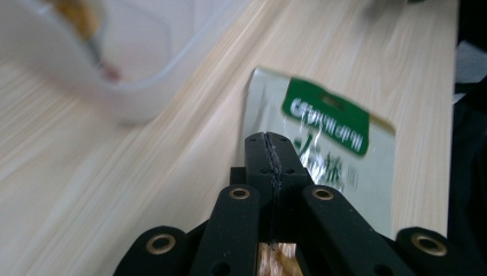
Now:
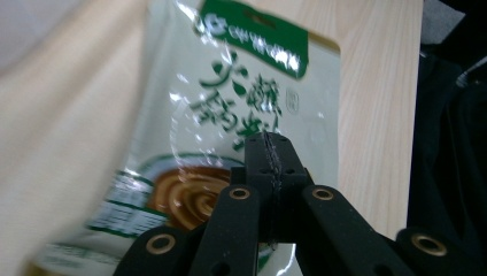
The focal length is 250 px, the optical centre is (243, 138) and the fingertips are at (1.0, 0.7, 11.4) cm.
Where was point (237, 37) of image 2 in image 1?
[314, 119]
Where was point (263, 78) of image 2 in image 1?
[330, 157]
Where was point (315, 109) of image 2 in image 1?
[371, 186]
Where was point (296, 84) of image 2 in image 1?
[357, 162]
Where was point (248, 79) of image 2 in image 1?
[320, 157]
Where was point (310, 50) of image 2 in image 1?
[371, 131]
